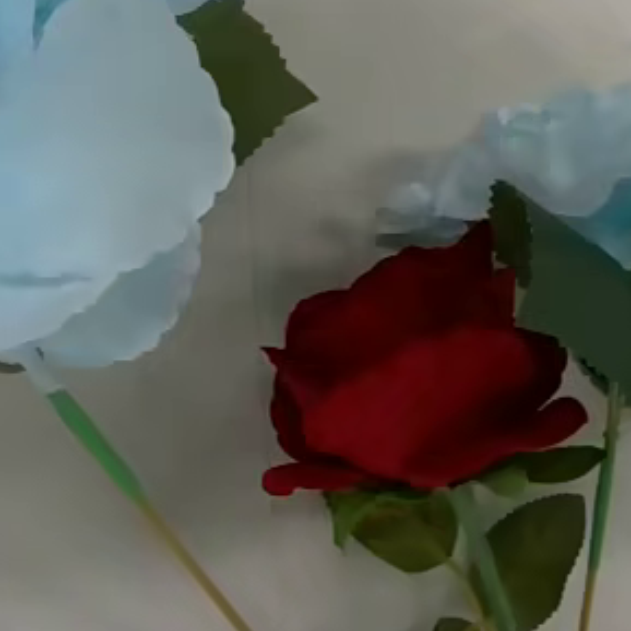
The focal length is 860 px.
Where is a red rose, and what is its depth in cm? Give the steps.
Location: (418, 378)
Edge pixels: (360, 275), (440, 488)
Apparent size = √((440 − 360)² + (488 − 275)²) = 228 px
Physical size ≈ 6.0 cm
Distance = focal length × physical size / apparent size = 860 × 6.0 / 228 = 22.6 cm
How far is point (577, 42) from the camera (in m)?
0.326
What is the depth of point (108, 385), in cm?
24.2
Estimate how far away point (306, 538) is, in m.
0.264
